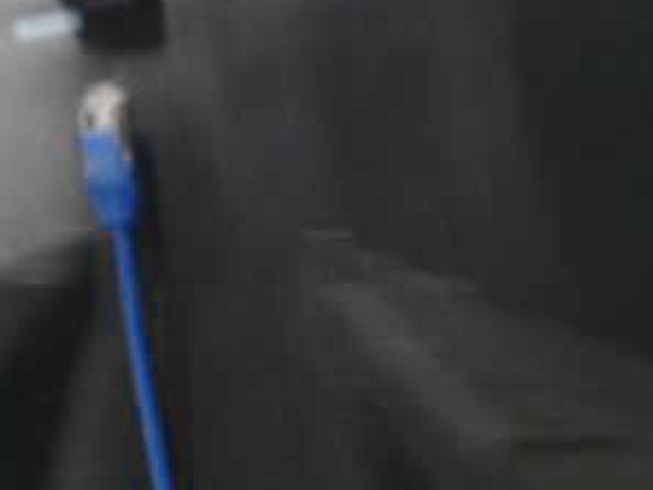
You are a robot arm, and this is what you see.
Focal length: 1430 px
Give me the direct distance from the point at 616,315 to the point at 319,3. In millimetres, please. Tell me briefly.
About 111 millimeters.

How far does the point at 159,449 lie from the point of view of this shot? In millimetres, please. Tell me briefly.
Around 338 millimeters.

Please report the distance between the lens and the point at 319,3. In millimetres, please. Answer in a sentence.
I'd estimate 381 millimeters.

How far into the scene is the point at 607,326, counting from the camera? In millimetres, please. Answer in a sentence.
It's 353 millimeters away.

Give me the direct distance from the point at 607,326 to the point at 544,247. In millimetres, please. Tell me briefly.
~24 millimeters

